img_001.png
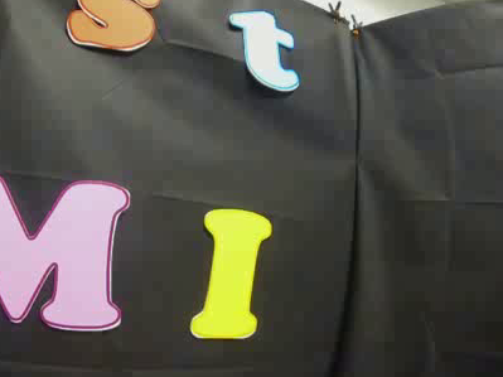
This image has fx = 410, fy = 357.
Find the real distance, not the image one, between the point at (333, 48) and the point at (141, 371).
1129 mm.
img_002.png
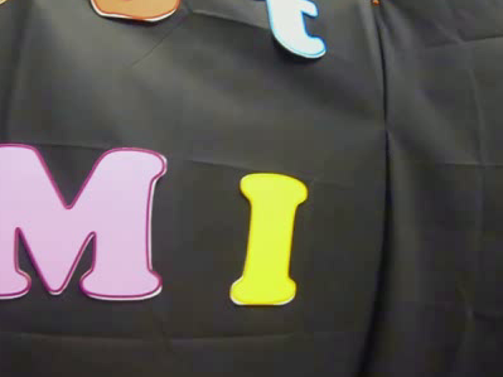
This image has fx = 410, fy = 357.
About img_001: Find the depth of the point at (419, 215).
964 mm.
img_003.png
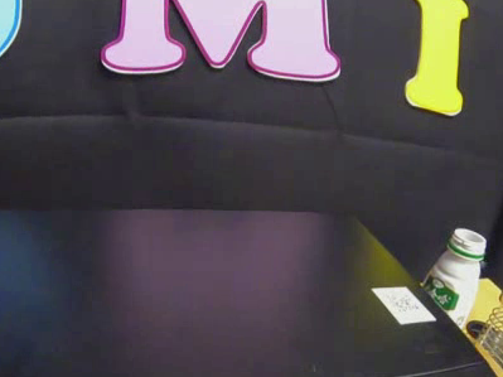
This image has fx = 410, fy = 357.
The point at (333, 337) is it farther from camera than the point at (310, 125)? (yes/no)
No.
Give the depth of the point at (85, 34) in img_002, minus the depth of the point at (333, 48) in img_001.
-441 mm.
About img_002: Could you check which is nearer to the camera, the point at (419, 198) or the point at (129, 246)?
The point at (129, 246).
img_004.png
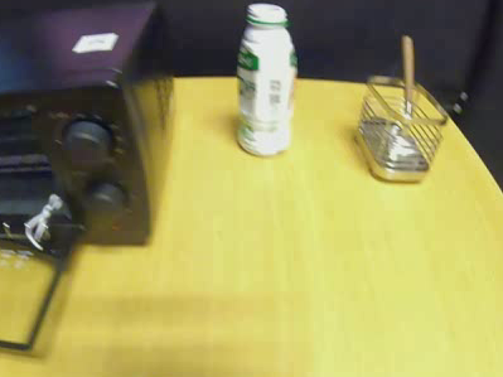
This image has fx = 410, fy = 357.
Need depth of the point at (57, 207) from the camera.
328 mm.
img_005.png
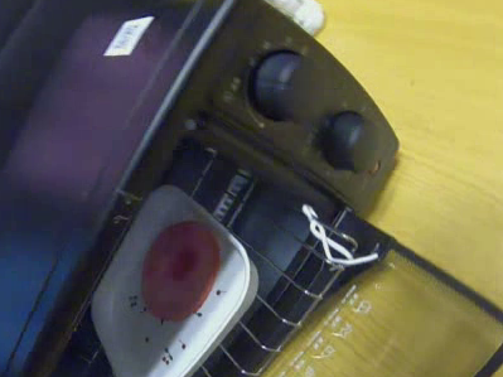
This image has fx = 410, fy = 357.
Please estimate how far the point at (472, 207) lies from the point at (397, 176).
67 mm.
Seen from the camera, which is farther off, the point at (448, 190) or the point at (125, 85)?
The point at (448, 190).
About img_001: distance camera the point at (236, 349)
816 mm.
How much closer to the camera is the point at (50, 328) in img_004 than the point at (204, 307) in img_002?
467 mm.
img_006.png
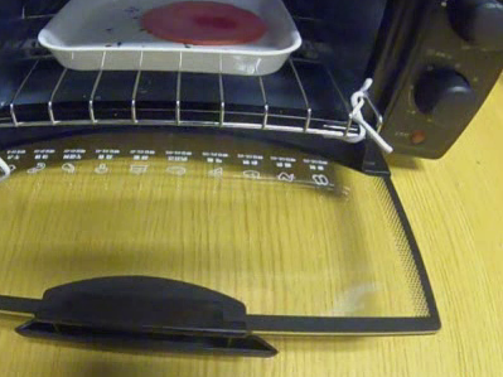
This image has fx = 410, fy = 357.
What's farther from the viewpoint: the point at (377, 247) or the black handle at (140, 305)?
The point at (377, 247).
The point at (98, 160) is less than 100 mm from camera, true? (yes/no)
No.
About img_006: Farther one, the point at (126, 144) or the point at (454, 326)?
The point at (126, 144).
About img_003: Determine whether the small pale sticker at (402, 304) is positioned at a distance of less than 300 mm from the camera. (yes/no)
Yes.
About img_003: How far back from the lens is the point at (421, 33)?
678 mm.
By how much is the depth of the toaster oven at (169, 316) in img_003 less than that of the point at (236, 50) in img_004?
560 mm.
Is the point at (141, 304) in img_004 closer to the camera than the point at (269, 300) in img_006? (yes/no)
No.
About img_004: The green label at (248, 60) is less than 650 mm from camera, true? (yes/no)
Yes.
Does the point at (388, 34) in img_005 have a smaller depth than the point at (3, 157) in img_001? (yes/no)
Yes.
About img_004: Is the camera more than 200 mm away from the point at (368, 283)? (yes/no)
Yes.
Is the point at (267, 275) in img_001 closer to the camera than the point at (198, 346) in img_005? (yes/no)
No.
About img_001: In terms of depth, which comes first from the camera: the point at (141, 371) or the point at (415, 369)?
The point at (141, 371).
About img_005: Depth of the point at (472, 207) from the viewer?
258 mm.
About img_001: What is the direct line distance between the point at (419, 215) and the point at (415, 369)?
415 mm.
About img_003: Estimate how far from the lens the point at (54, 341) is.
156 mm.
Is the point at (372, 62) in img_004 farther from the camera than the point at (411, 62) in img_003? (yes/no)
Yes.
